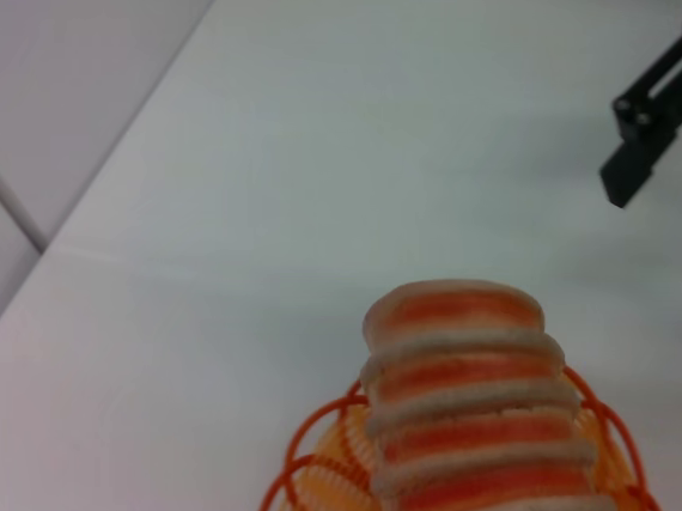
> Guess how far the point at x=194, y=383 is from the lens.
It's about 352 mm away.
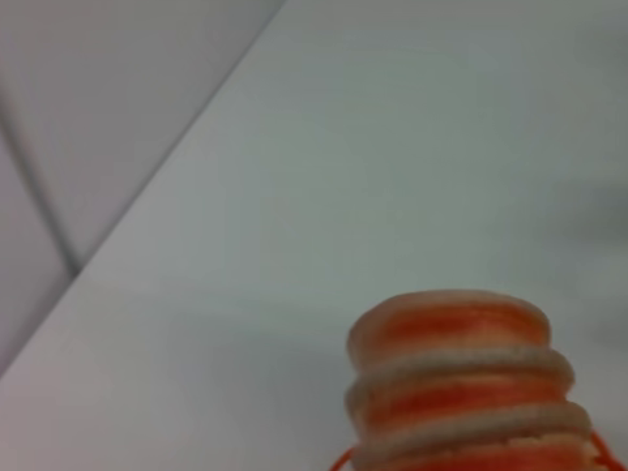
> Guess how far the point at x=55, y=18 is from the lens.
It's about 414 mm away.
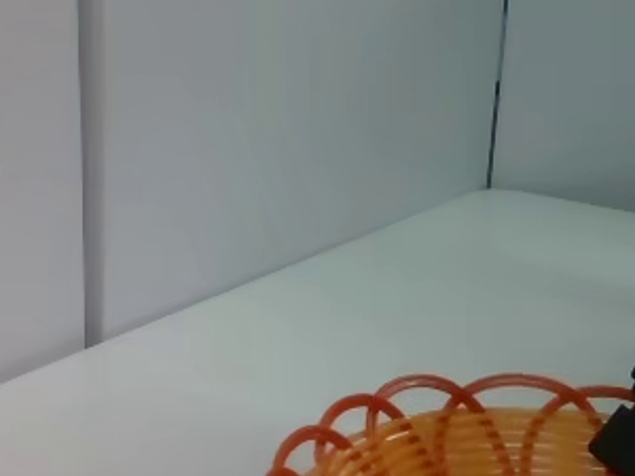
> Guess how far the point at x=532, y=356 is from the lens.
It's about 591 mm away.
